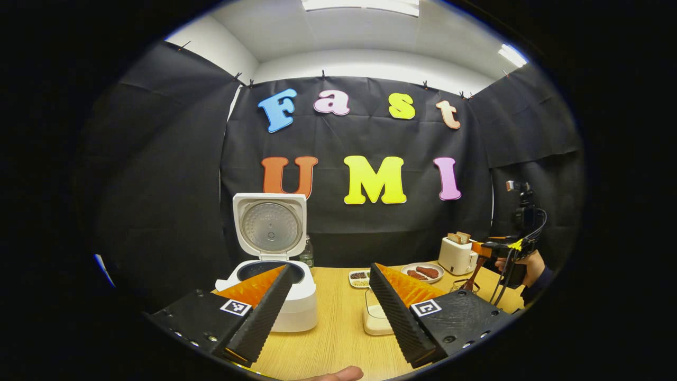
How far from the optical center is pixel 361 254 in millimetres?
840

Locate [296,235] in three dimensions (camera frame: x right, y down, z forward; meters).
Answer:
(-0.129, 0.142, 0.500)

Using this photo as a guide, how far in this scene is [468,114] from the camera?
751 mm

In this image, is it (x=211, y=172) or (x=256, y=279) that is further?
(x=211, y=172)

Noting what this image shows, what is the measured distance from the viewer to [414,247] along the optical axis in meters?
0.837

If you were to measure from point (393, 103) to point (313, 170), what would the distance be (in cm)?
68.2

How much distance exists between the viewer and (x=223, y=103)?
0.718 m

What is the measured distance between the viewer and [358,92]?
886 millimetres

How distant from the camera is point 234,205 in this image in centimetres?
41.7

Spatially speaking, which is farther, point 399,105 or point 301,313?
point 399,105

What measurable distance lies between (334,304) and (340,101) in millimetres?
1142

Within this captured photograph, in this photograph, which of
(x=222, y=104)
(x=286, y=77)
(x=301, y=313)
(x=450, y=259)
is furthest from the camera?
(x=286, y=77)

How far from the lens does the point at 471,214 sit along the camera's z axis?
75.1 cm

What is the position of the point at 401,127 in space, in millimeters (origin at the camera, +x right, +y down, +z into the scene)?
(367, -446, 859)

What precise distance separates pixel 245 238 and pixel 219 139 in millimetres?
727

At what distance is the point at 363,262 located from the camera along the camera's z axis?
2.746 ft

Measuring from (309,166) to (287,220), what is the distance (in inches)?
18.49
